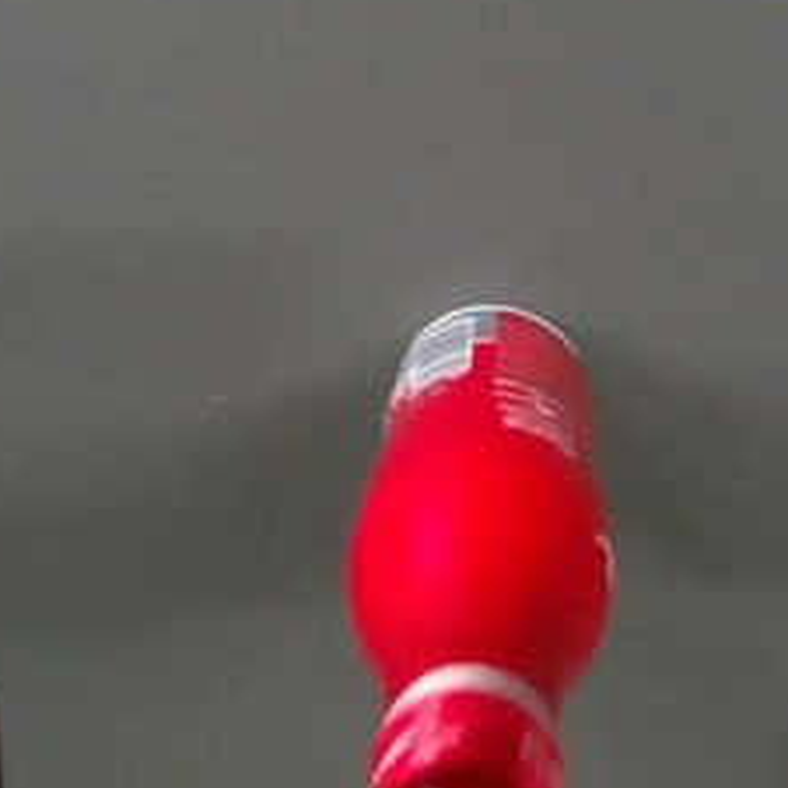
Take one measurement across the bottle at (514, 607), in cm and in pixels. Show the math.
Physical size: about 4.4 cm
Edges: (351, 607), (607, 607)
Apparent size = 607 - 351 = 256 px
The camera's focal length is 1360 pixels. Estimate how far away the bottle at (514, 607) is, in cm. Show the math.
Depth = focal length * physical size / apparent size = 1360 * 4.4 / 256 = 23.4 cm
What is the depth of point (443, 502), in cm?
23.8
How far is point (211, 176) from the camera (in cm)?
34.0
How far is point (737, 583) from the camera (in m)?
0.364
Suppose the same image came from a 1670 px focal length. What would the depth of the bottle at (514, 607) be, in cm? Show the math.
Depth = focal length * physical size / apparent size = 1670 * 4.4 / 256 = 28.7 cm
